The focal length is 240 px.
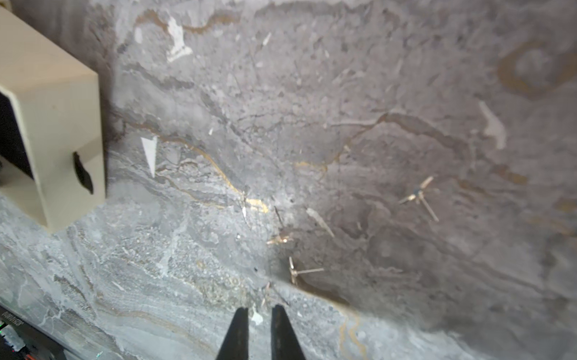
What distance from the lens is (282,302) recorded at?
11.4cm

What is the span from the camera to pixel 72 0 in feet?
0.317

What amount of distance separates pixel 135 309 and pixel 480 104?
0.703 feet

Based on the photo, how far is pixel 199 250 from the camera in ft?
0.394

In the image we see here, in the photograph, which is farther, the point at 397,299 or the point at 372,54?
the point at 397,299

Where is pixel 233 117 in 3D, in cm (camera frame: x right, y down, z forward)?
(-2.2, -2.3, 9.1)

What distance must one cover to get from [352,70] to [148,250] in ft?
0.451

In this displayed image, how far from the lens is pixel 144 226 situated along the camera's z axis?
12.8cm

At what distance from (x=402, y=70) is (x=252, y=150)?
5.4 centimetres

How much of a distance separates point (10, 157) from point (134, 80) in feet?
0.234

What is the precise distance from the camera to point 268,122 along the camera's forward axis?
88 mm

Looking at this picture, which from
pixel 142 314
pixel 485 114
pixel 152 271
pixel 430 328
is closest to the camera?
pixel 485 114

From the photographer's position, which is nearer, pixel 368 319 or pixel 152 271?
pixel 368 319

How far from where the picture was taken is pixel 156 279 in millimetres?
140

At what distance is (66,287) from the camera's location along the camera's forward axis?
0.189 m

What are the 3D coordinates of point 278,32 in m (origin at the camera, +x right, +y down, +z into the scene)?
(-0.004, -0.044, 0.078)

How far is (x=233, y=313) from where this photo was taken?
0.419 ft

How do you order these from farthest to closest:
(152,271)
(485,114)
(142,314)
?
1. (142,314)
2. (152,271)
3. (485,114)

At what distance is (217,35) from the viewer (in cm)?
8.4

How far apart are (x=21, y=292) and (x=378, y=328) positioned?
0.368 meters

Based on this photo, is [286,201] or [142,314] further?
[142,314]

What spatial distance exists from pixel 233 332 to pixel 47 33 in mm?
154

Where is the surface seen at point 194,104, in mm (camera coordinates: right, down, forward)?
(-39, -29, 95)
